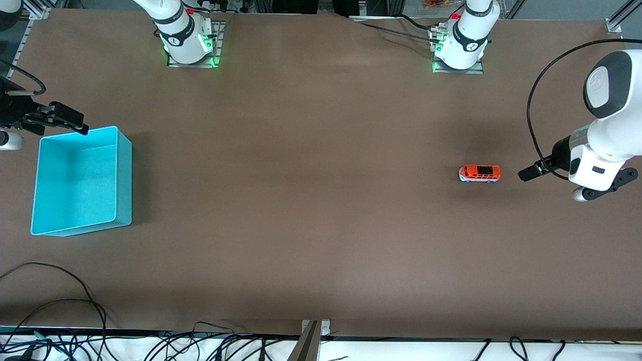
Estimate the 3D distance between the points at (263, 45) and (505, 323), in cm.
126.2
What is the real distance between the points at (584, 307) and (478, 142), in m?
0.59
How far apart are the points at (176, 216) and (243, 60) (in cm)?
63.6
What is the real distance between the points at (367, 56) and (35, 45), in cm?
131.0
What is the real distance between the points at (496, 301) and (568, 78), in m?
0.88
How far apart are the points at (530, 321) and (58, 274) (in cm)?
143.5
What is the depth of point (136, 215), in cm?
106.5
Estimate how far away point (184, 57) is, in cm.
122.9
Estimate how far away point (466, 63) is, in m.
1.22
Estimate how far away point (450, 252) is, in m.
1.03
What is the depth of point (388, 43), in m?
1.27
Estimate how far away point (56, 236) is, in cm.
104.5
